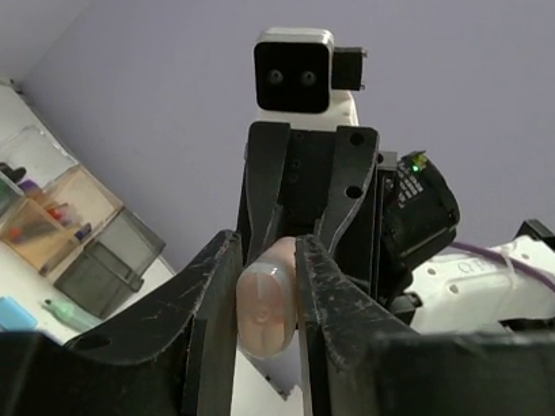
In this image, the depth of pixel [314, 407] is roughly 5.1 centimetres.
In camera coordinates, pixel [418, 247] has a depth of 33.8 centimetres.
Comparing how far pixel [516, 321] and pixel [204, 287] are from the camera, the farther is pixel [516, 321].
Measured in 3D, the distance from pixel [542, 153] to pixel [373, 8] is 33.8 centimetres.
From where the picture was taken, pixel [373, 8] is about 81.6 centimetres away.
As the crow flies, pixel [346, 81] to pixel [516, 321] is 31.4 centimetres.
The front-to-back separation from pixel [346, 81] back to pixel [542, 153] is 49.0 centimetres.
